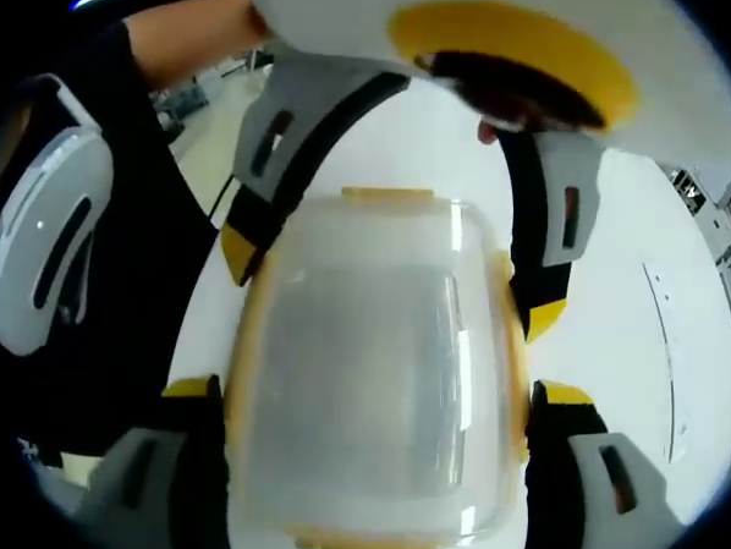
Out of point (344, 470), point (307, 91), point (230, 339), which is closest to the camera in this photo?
point (307, 91)

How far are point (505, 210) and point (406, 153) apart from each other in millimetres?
151

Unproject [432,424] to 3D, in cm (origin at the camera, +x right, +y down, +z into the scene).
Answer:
(4.5, 10.4, 15.1)

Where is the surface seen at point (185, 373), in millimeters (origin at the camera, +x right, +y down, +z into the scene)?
(-162, 89, 177)

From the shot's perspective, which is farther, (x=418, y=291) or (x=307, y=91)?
(x=418, y=291)

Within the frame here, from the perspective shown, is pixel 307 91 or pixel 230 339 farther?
pixel 230 339

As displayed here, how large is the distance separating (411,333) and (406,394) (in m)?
0.05

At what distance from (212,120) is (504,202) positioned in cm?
287.9

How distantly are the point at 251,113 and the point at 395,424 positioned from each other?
0.19m

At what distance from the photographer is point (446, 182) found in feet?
0.92

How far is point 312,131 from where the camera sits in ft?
0.25

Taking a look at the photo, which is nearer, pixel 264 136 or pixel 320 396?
pixel 264 136

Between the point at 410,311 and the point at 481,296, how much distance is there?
2.46 inches

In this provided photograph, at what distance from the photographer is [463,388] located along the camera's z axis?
0.16 m

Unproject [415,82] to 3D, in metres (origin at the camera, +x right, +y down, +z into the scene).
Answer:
(0.119, -0.481, 0.505)

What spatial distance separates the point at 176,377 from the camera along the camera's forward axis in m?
0.17

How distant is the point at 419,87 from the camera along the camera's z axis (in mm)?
480

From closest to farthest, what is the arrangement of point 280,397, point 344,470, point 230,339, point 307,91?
point 307,91
point 344,470
point 280,397
point 230,339

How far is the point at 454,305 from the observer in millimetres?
197

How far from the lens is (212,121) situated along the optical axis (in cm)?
194.7

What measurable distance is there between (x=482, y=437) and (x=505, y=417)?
22 millimetres

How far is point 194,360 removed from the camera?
0.18 metres

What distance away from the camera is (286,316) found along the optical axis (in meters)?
0.20
